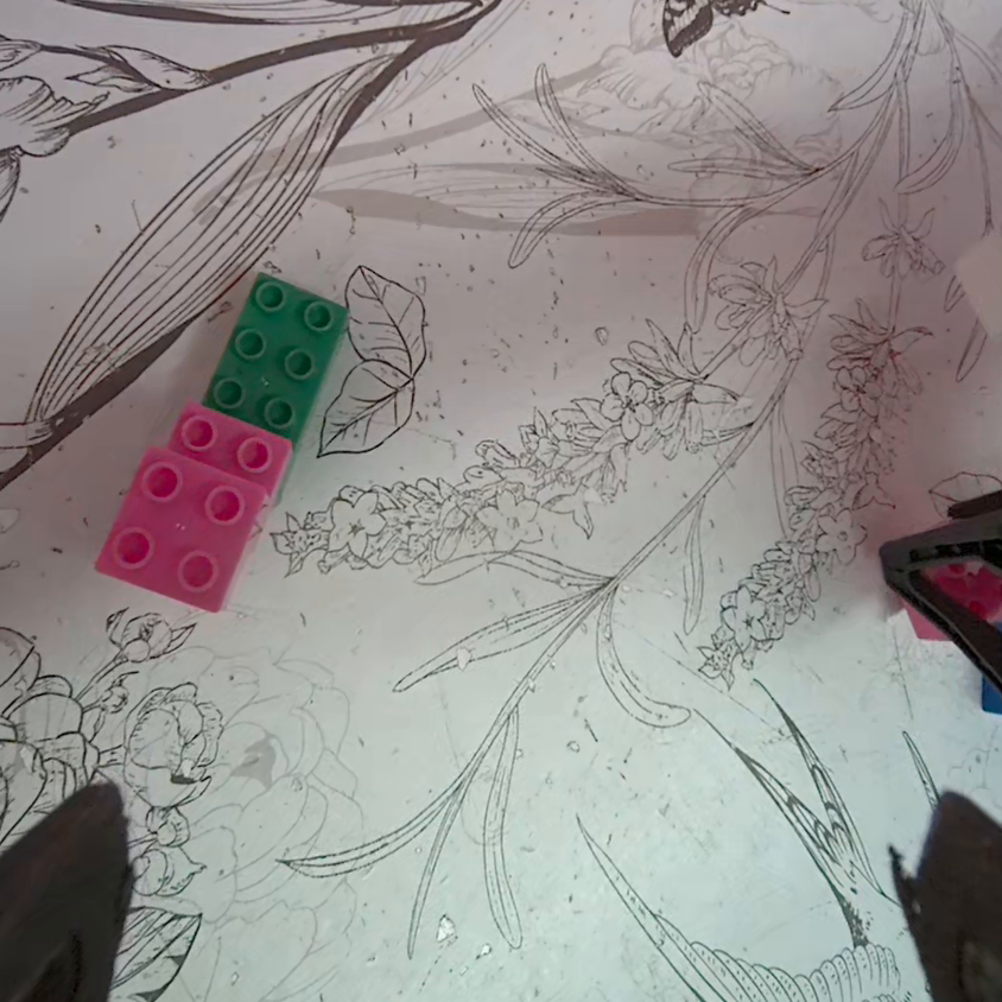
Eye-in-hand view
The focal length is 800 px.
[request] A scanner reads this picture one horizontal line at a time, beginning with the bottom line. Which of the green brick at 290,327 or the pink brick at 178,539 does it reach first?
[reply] The pink brick.
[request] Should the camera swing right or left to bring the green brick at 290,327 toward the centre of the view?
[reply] Left.
